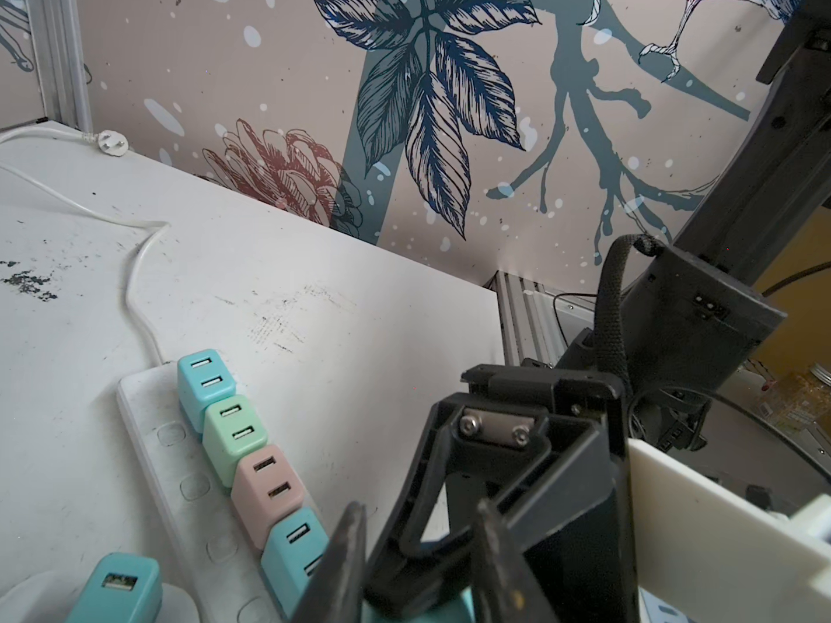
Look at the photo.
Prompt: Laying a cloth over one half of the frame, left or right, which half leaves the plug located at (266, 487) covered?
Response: left

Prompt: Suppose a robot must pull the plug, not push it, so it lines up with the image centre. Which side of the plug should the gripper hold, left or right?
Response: right

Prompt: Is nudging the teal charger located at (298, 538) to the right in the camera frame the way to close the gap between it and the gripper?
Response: yes

